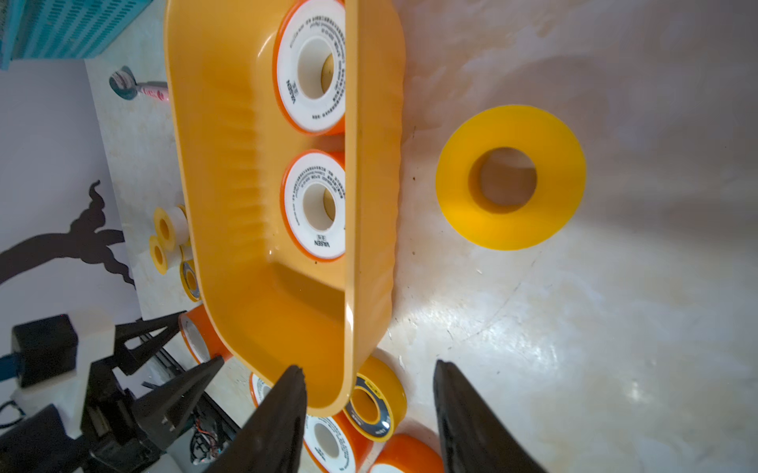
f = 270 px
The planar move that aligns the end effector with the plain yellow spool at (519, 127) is 0.059 m right and 0.075 m up.
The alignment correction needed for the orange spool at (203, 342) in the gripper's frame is 0.181 m left and 0.140 m down.
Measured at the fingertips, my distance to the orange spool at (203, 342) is 0.268 m.
